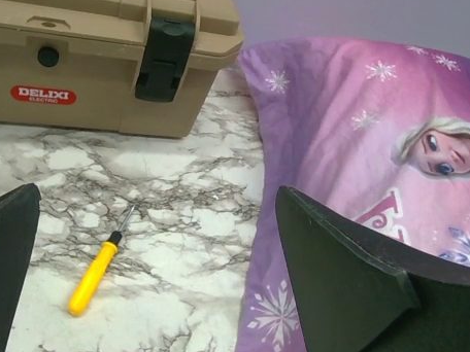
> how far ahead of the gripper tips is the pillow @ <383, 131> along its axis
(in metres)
About 0.230 m along the axis.
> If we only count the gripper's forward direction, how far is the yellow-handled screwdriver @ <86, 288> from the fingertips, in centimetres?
Around 6.6 cm to go.
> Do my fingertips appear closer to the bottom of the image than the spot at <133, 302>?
No.
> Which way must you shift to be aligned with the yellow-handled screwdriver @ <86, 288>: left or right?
Going by the photo, left.
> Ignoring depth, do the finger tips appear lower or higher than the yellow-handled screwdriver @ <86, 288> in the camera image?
In the camera image, the finger tips appear higher than the yellow-handled screwdriver @ <86, 288>.
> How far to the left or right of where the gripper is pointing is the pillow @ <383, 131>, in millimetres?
From here, 249 mm right.
